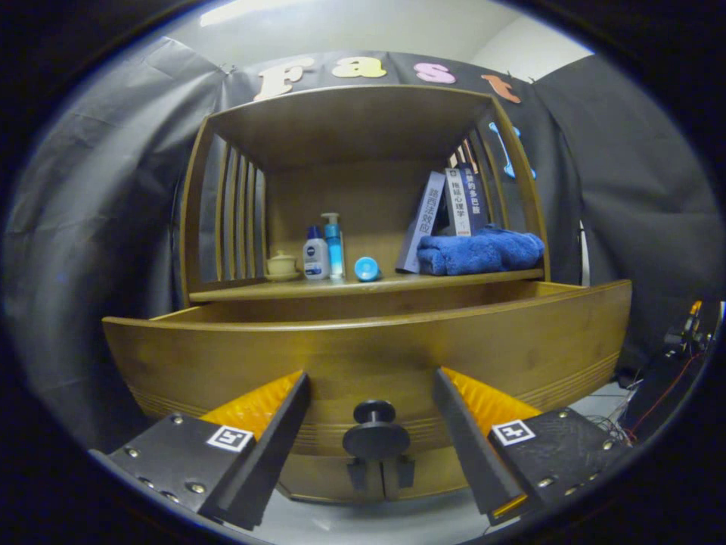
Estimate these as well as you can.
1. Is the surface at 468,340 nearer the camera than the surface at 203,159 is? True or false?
True
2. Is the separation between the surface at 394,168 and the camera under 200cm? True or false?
True
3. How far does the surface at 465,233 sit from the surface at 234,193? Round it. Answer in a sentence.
The surface at 465,233 lies at a distance from the surface at 234,193 of about 51cm.
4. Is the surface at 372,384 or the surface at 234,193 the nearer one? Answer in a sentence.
The surface at 372,384 and the surface at 234,193 differ in depth, and the closer of them is the surface at 372,384.
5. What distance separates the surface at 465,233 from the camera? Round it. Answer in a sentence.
The distance between the lens and the surface at 465,233 is 48cm.
